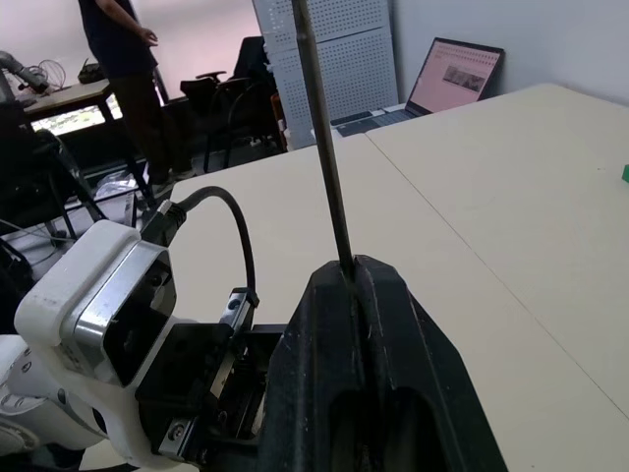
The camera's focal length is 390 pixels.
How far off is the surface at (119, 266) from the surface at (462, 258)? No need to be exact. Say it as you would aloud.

three hundred sixty-two millimetres

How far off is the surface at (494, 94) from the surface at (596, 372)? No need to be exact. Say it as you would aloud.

eight hundred twenty-nine millimetres

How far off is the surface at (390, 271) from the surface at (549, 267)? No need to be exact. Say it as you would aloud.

three hundred sixty-three millimetres

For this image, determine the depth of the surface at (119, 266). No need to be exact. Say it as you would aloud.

one hundred twenty-six millimetres

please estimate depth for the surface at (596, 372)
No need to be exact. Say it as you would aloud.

two hundred seventy-nine millimetres

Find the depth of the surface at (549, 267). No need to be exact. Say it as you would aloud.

three hundred seventy-three millimetres

